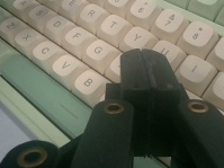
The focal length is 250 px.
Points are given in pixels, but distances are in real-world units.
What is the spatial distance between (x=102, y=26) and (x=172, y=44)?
0.045 m

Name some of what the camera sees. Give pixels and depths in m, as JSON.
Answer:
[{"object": "keyboard", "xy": [223, 9], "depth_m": 0.132}]

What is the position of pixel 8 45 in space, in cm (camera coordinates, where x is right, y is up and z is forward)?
(-6.8, 2.5, 16.3)

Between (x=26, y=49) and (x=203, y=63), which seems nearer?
(x=203, y=63)

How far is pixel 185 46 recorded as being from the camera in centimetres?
13.3

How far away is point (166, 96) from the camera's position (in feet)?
0.248

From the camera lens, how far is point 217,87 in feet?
0.386

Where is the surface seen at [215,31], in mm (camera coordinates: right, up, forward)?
(57, 29, 130)

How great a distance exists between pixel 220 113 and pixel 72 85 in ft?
0.286

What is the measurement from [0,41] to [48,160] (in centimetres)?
13.1

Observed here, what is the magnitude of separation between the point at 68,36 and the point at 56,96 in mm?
40

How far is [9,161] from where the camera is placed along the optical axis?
0.057 metres

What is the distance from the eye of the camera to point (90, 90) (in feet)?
0.431

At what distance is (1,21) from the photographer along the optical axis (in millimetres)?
171

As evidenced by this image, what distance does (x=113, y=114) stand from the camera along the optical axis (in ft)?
0.228

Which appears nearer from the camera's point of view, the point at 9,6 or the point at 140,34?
the point at 140,34

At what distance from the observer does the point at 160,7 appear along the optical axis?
0.487 feet

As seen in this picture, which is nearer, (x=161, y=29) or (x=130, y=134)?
(x=130, y=134)
